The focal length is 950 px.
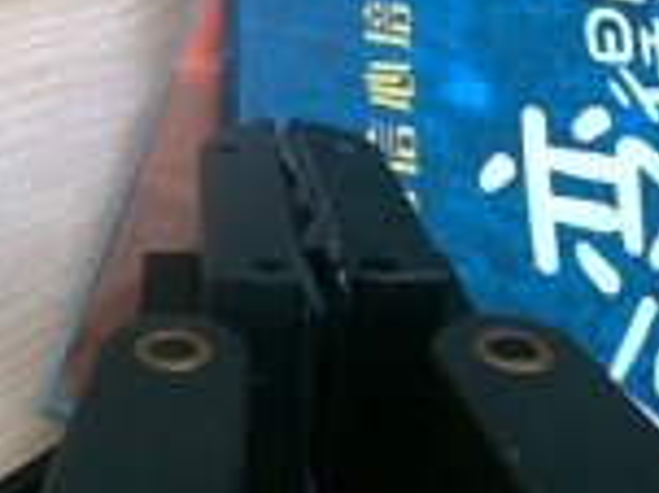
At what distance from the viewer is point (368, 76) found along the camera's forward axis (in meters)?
0.147

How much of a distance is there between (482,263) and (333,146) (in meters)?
0.049

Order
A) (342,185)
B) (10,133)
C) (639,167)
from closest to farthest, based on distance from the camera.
1. (342,185)
2. (10,133)
3. (639,167)

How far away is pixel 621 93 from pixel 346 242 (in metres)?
0.103

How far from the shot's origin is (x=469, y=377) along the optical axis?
7.3cm

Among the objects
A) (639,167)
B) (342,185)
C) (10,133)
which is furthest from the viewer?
(639,167)

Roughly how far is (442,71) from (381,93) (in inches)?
0.51

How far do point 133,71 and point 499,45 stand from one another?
0.201ft

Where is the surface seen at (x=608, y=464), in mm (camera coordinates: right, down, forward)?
(18, 14, 65)

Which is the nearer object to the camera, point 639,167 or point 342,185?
point 342,185

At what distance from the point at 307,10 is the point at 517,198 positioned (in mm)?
44

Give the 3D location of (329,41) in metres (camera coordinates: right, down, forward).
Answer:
(0.000, -0.031, 0.145)

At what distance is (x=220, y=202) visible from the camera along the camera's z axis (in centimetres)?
9.2

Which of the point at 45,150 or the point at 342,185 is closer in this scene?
the point at 342,185

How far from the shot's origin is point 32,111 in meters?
0.140

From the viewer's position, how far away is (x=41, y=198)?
0.450 feet

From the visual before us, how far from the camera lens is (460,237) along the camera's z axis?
14.5 centimetres

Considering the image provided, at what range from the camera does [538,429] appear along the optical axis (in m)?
0.068

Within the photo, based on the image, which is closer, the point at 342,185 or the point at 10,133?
the point at 342,185

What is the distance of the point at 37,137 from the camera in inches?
5.47

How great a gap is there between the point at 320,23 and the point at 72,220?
48 mm

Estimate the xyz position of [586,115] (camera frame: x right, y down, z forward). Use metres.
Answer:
(0.042, -0.022, 0.166)

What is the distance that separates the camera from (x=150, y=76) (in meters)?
0.149
